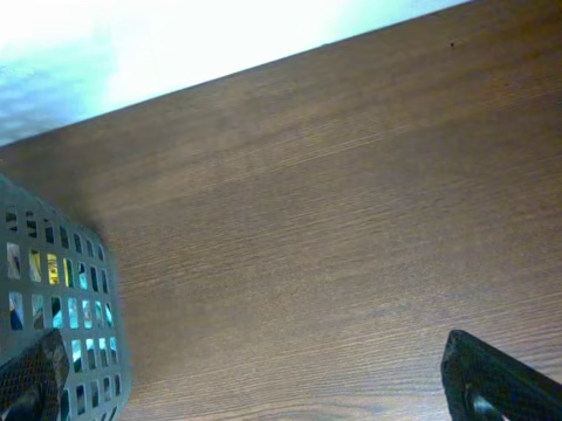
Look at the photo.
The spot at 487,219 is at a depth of 41.7 centimetres.
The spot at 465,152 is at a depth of 43.9 centimetres.
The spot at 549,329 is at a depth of 38.3 centimetres.
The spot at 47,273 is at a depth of 29.2 centimetres.
